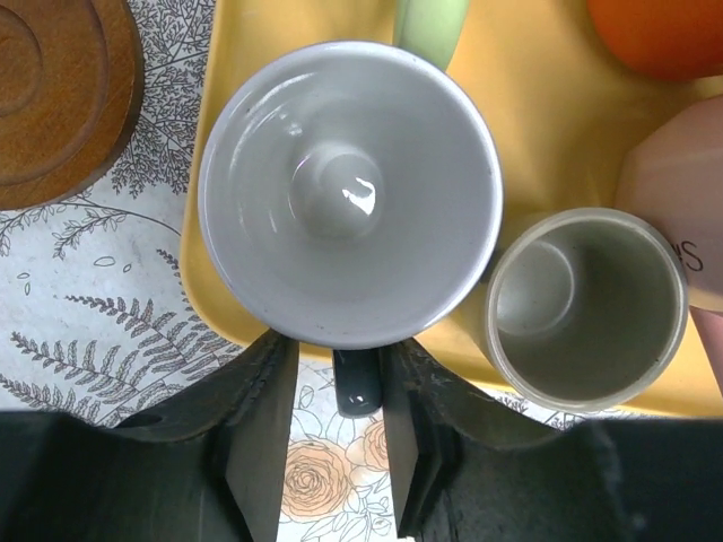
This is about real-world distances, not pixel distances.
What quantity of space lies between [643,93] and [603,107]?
17mm

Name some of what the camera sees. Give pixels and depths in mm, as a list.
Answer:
- grey-brown cup [585, 305]: 196 mm
- floral cloth [32, 328]: 195 mm

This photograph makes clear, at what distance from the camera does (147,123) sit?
7.35 inches

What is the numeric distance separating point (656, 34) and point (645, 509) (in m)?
0.182

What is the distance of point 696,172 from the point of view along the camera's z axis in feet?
0.476

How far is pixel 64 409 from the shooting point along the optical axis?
0.202m

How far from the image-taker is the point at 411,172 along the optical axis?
118 millimetres

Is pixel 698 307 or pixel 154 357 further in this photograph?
pixel 154 357

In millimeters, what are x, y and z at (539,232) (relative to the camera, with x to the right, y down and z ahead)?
(54, -12, 151)

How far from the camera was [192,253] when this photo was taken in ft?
0.606

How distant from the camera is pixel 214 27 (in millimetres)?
172

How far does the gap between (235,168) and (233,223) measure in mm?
12

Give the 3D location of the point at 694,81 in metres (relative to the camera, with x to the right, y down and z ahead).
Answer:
(0.134, -0.076, 0.200)

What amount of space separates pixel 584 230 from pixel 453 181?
0.248ft

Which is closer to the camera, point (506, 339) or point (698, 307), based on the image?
point (698, 307)

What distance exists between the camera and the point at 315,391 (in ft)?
0.688

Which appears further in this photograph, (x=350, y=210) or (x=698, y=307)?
(x=698, y=307)

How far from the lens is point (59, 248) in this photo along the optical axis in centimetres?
19.1
